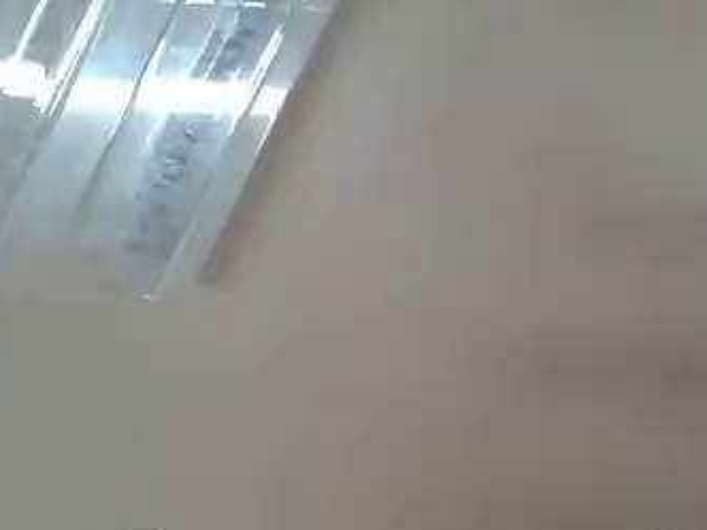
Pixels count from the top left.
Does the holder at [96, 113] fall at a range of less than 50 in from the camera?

Yes.

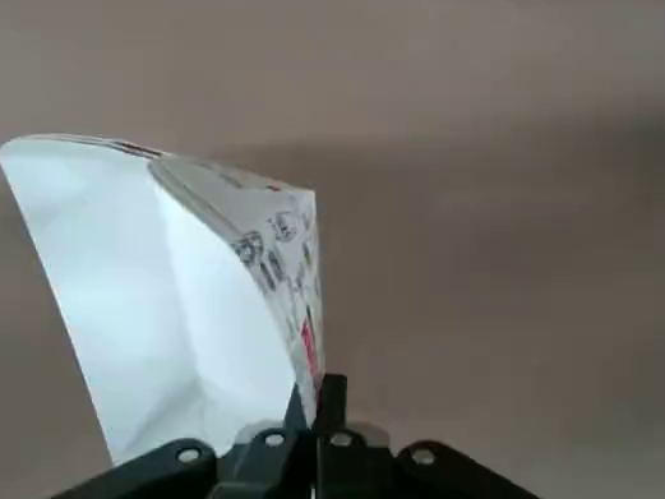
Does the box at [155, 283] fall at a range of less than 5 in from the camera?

No.

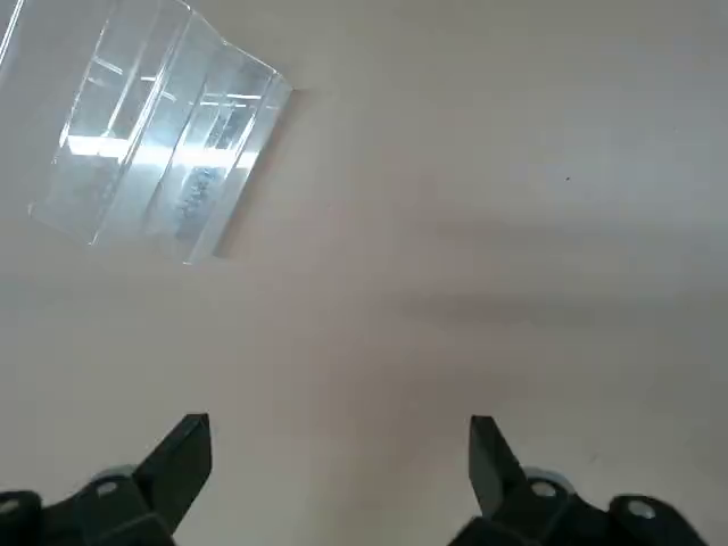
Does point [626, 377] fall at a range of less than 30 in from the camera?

Yes.

